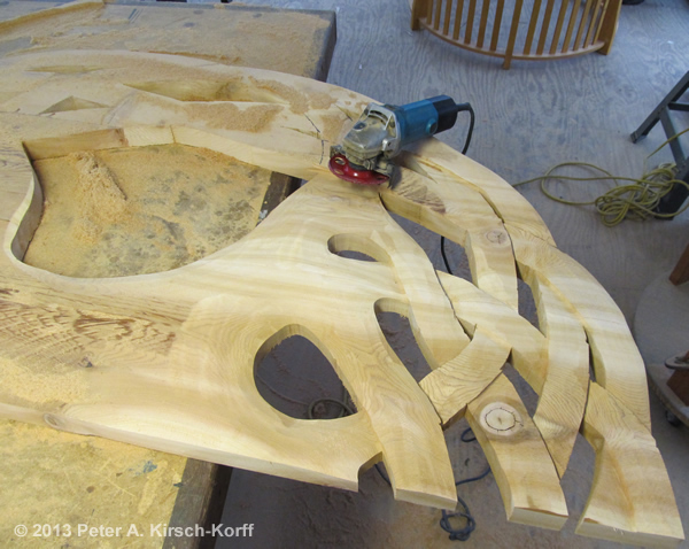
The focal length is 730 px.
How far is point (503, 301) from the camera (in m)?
1.13
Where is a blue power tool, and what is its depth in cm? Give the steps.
Pixel: (389, 137)
Opposite edges: (331, 170), (467, 103)
Apparent span = sqrt((467 - 331)^2 + (170 - 103)^2) = 152 px
Physical span ≈ 27.0 cm
Distance = focal length * physical span / apparent span = 730 * 27.0 / 152 = 129.7 cm
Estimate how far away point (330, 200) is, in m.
1.29
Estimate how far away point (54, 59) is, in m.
1.55
